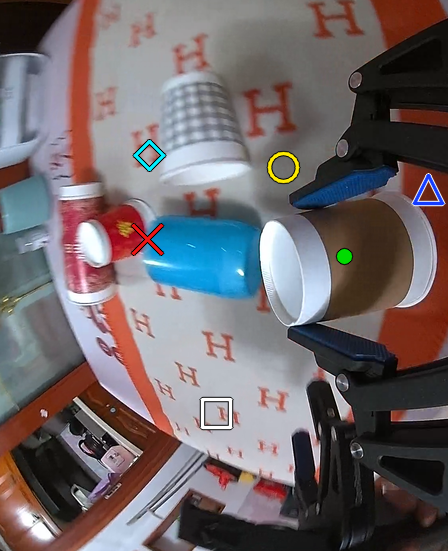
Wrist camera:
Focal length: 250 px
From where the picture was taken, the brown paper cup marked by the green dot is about 9.7 centimetres away.
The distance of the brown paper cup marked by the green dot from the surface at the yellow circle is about 13.7 centimetres.
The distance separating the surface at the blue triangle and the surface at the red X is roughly 26.5 centimetres.
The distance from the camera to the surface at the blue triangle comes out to 14.1 centimetres.
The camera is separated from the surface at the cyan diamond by 26.8 centimetres.
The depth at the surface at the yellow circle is 20.1 centimetres.
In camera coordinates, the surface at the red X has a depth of 23.4 centimetres.
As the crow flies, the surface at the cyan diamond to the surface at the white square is 46.1 centimetres.
